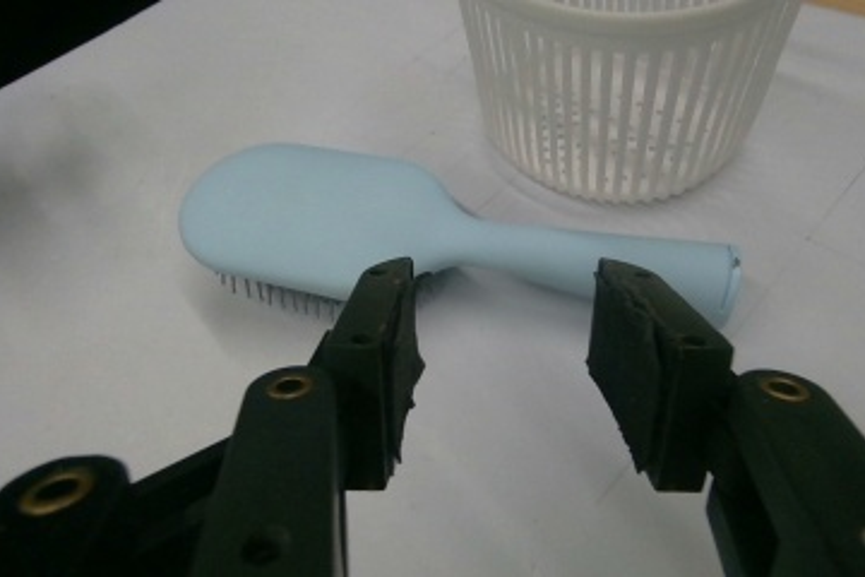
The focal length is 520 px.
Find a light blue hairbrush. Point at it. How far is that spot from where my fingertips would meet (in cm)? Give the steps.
Where the fingertips would meet: at (504, 319), depth ≈ 11.2 cm
Light blue hairbrush: at (299, 212), depth ≈ 20.7 cm
Ahead = object depth - fingertip depth = 20.7 - 11.2 = 9.5 cm
Right of the fingertips ≈ -7.4 cm
Down from the fingertips ≈ -3.6 cm
Straight-line distance = √(ahead² + right² + down²) = √(9.5² + (-7.4)² + (-3.6)²) = 12.6 cm
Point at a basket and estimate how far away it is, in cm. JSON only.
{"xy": [623, 82], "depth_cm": 17.1}
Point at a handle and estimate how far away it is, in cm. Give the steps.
Location: (551, 256)
Opposite edges: (473, 229), (736, 288)
Span in pixels = √((736 - 473)² + (288 - 229)²) = 270 px
Actual span ≈ 9.3 cm
Distance = focal length × actual span / span in pixels = 520 × 9.3 / 270 = 17.9 cm
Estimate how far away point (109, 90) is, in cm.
36.9
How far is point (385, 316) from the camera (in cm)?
8.5
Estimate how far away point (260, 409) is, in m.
0.068
